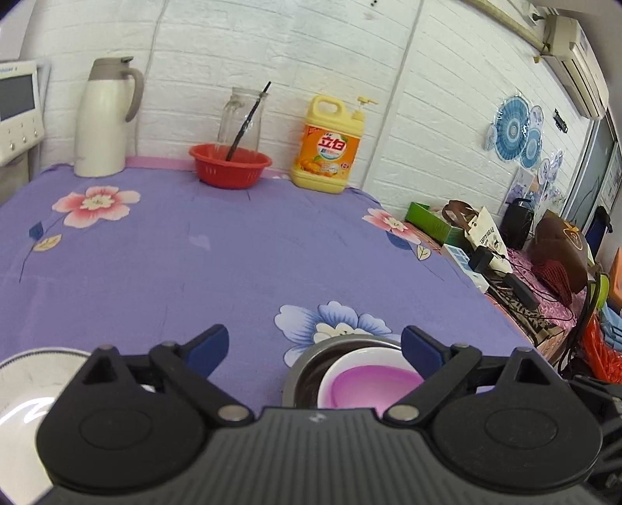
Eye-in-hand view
How far is the green box at pixel column 428, row 225 from me, looking through this camera?

approx. 0.902 m

How far is the red basket at pixel column 229, row 165 from me, looking through this camera?

approx. 0.496 m

How far is the yellow detergent bottle at pixel column 331, row 148 from me, looking through this camera?

approx. 0.642 m

How far is the white thermos jug at pixel column 105, row 121 from me, looking through this camera?

approx. 0.398 m

How far is the spot at column 481, row 295 from me, looking through this camera?

approx. 0.454 m

How far is the spot at column 523, row 239 from me, looking through this camera?

approx. 1.204 m

What's farther from the viewpoint: the spot at column 222, row 319 or the spot at column 180, row 27?

the spot at column 180, row 27

